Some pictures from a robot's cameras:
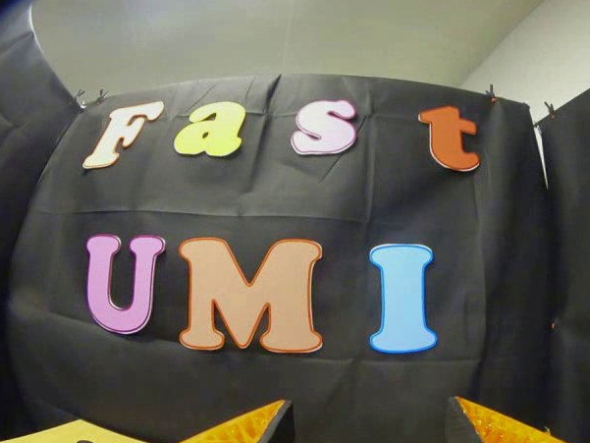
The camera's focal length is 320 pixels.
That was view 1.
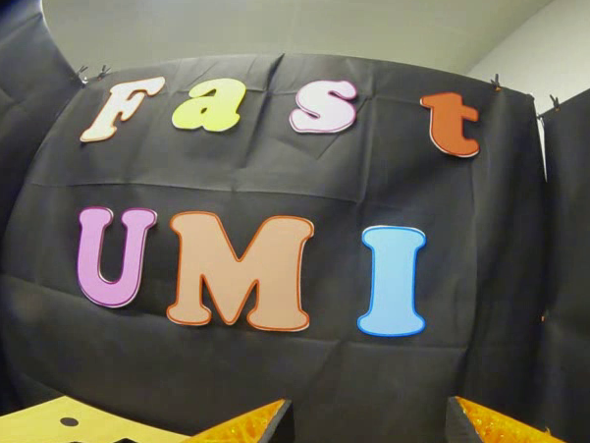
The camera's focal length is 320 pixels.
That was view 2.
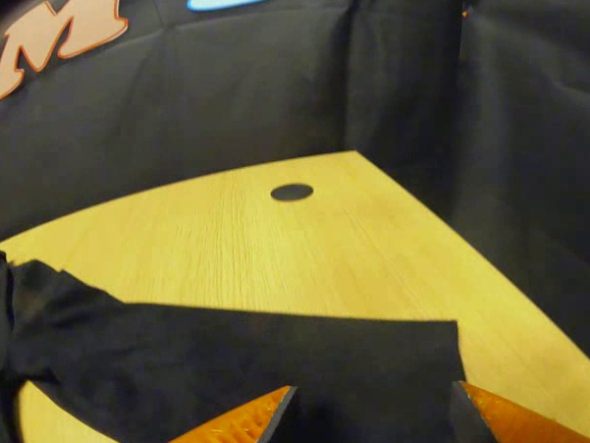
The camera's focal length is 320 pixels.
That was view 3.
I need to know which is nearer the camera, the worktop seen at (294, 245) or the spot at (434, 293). the spot at (434, 293)
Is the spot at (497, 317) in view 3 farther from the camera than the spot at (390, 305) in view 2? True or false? false
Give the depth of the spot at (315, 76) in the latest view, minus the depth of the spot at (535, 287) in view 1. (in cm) -24.3 cm
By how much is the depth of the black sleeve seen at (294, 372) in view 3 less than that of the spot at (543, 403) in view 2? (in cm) 43.0 cm
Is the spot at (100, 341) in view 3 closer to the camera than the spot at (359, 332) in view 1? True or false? true
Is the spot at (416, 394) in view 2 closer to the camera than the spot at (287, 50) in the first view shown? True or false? true
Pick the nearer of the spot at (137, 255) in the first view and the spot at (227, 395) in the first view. the spot at (227, 395) in the first view
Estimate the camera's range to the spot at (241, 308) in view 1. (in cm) ~81.4 cm
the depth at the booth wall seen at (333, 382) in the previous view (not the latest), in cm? ~72.7 cm
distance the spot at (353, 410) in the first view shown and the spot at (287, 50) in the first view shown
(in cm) ~375.5 cm
